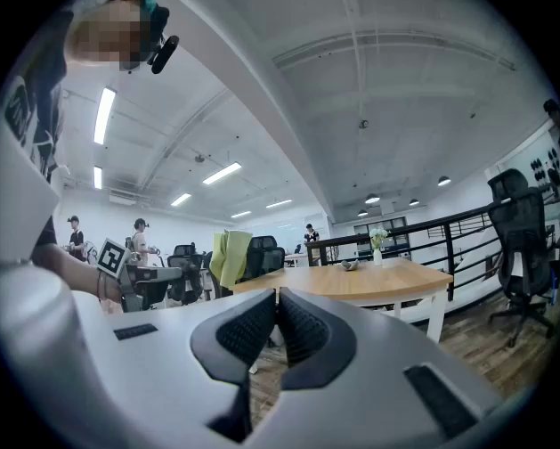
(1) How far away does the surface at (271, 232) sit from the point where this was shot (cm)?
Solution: 629.6 cm
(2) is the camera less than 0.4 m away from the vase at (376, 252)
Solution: No
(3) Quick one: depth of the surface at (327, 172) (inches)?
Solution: 175.3 in
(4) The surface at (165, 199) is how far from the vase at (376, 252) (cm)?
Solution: 751.7 cm
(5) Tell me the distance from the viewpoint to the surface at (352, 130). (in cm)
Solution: 269.8 cm
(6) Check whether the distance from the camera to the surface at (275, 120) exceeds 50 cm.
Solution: Yes
